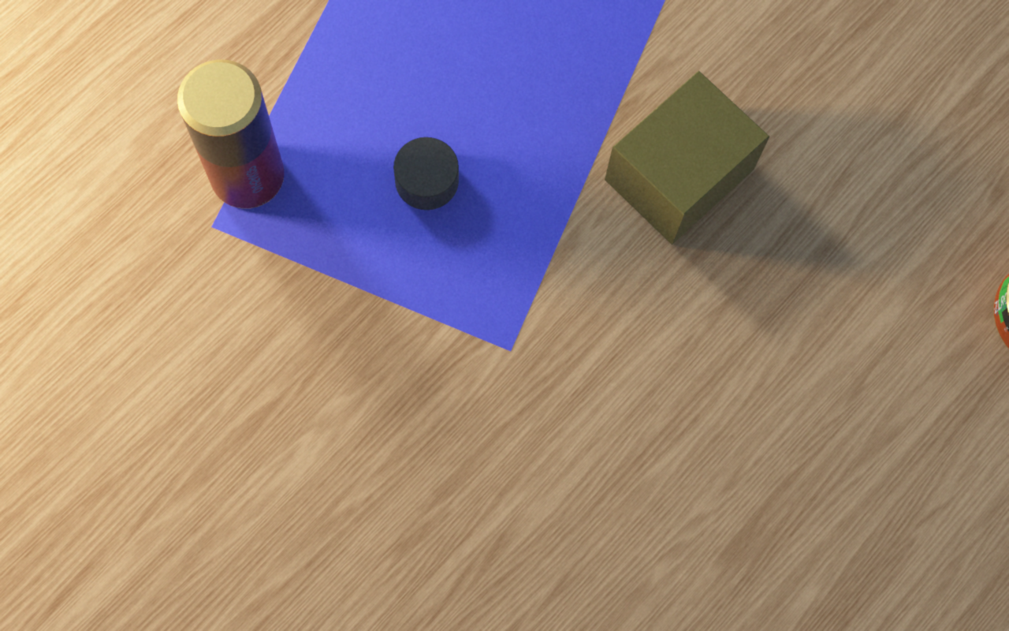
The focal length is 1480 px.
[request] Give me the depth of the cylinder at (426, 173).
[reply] Close to 41.0 in.
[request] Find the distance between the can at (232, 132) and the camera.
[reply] The camera is 36.7 in from the can at (232, 132).
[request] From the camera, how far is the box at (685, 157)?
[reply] Roughly 39.9 in from the viewpoint.
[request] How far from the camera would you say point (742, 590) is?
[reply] About 38.8 in.
